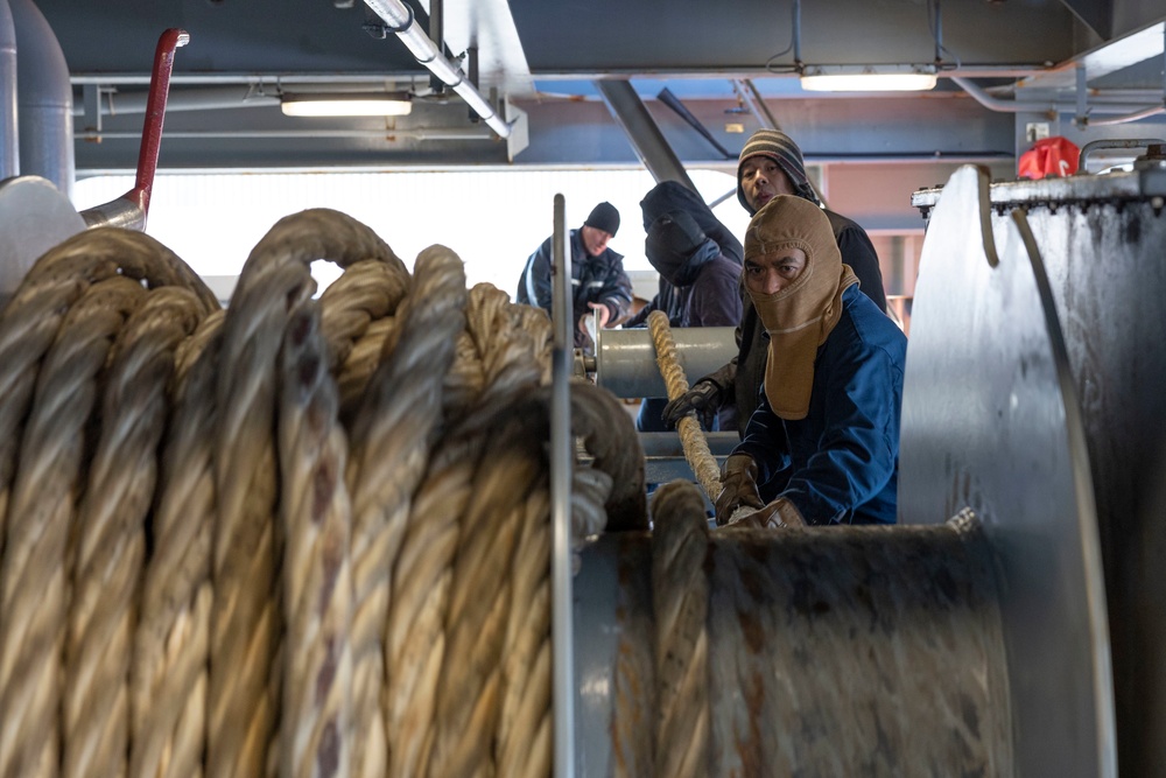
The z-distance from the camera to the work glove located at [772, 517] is 494 centimetres.
